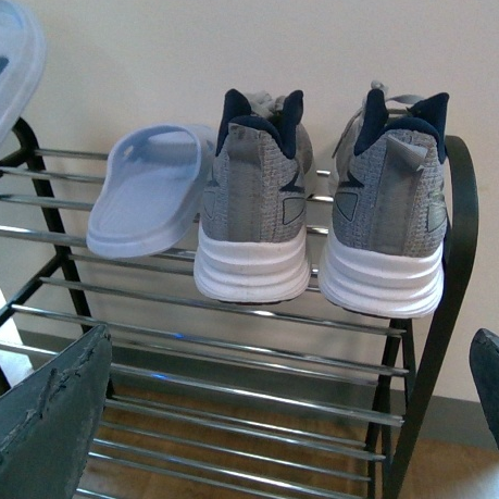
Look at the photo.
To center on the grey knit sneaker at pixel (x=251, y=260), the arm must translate left.
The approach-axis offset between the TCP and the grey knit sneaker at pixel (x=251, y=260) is 15.4 centimetres.
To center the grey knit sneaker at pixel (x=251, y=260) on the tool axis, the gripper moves 1.1 centimetres to the left and 7.6 centimetres down.
